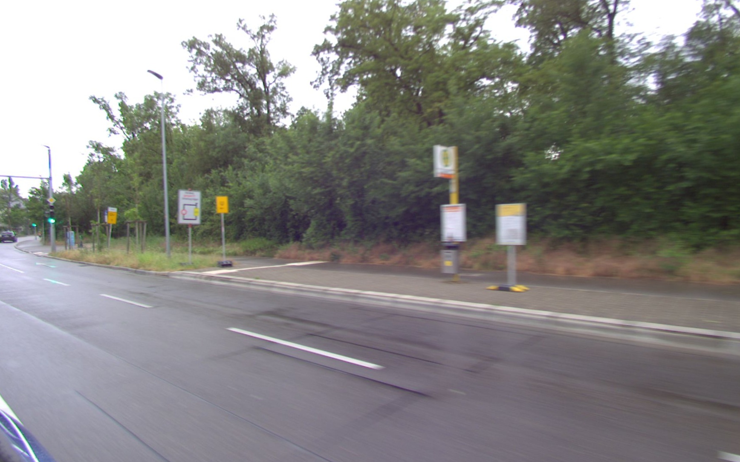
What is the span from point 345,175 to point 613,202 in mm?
9082

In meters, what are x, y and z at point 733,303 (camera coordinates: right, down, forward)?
(5.93, 1.15, 7.08)

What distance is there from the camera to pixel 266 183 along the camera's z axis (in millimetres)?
24274

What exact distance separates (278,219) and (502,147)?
1354 centimetres

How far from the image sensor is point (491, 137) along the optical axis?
14.3 metres

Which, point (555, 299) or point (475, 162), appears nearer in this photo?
point (555, 299)

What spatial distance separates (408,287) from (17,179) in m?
34.8

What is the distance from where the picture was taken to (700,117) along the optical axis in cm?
1216

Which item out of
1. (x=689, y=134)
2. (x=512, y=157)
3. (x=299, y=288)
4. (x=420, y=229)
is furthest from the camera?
(x=420, y=229)

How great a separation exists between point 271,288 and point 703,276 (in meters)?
10.2

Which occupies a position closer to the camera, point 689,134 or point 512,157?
point 689,134

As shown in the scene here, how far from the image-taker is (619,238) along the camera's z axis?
41.9ft

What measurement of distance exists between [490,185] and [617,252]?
4330mm

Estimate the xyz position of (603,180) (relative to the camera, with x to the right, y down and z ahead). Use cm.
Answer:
(730, -153, 1349)

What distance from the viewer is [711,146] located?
1088cm

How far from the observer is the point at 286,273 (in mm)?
13574

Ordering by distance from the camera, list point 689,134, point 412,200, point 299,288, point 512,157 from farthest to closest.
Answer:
point 412,200, point 512,157, point 689,134, point 299,288

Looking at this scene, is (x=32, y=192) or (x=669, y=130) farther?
(x=32, y=192)

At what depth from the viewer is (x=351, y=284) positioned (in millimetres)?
10504

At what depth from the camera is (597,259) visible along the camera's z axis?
36.3 ft

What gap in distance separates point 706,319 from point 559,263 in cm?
668

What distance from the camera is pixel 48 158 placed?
3217 cm

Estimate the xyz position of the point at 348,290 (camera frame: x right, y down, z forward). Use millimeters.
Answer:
(-500, 1290, 9513)
